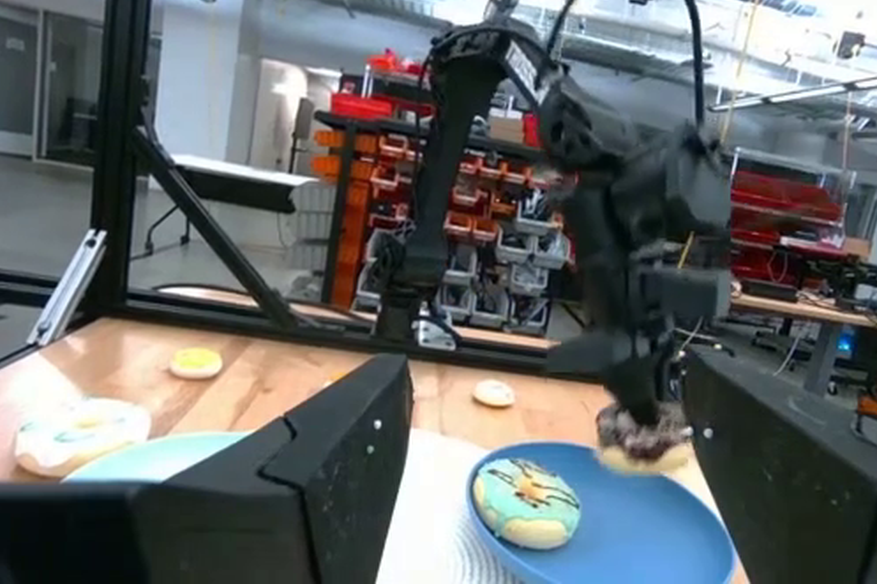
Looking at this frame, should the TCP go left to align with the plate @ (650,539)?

No

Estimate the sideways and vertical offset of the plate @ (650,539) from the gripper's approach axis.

Right by 109 millimetres, then down by 286 millimetres

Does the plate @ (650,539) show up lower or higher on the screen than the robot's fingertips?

Lower

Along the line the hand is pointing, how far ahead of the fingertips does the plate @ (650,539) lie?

235 millimetres

